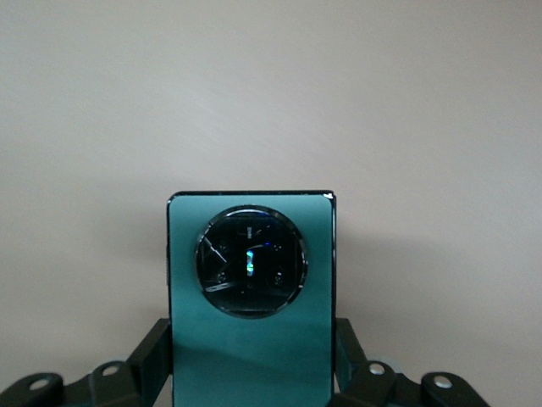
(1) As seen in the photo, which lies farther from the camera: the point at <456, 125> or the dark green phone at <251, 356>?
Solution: The point at <456, 125> is further away.
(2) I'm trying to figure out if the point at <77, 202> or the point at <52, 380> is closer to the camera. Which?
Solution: The nearer one is the point at <52, 380>.
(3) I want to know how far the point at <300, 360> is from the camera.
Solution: Roughly 14.2 cm.
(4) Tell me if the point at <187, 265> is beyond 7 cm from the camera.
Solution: Yes.
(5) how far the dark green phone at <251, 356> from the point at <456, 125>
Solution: 19.0 cm
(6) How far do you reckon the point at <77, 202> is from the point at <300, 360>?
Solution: Best guess: 16.8 cm.
